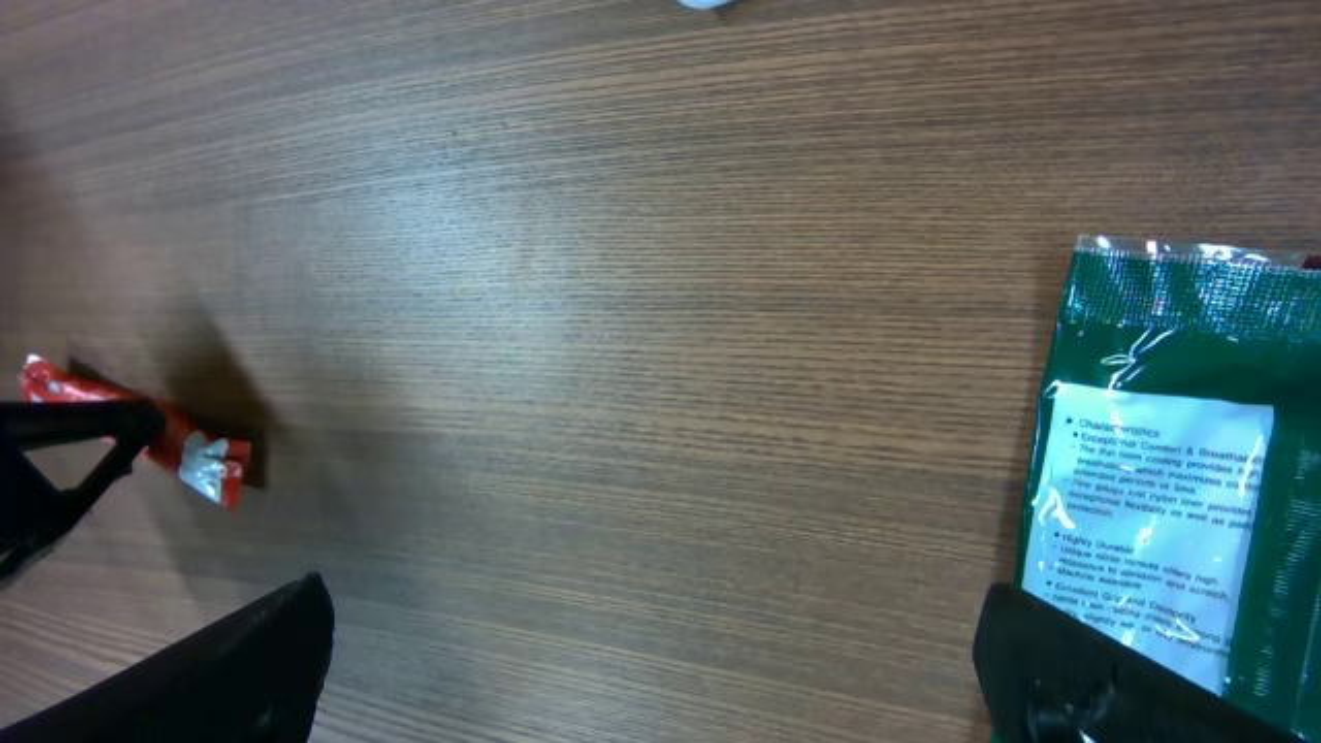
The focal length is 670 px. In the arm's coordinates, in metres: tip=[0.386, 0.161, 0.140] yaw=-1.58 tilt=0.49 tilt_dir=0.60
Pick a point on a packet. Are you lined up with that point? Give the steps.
Packet: at (1171, 504)
Going straight down, the gripper lands at: (781, 456)
Error right in the image ≈ 0.113 m
Error up in the image ≈ -0.006 m
Image right, in the arm's axes = (cos(yaw), sin(yaw)) = (cos(-1.58), sin(-1.58)) = (-0.009, -1.000)
Image up, in the arm's axes = (-sin(yaw), cos(yaw)) = (1.000, -0.009)
Move = error right × image right + error up × image up = 0.113 × (-0.009, -1.000) + (-0.006) × (1.000, -0.009) = (-0.007, -0.113) m
New position = tip + move = (0.386, 0.161) + (-0.007, -0.113) = (0.379, 0.048) m
Distance to move = √((-0.007)² + (-0.113)²) = 0.113 m
Lined up (within 0.02 m)? 0.113 ≥ 0.02, so no
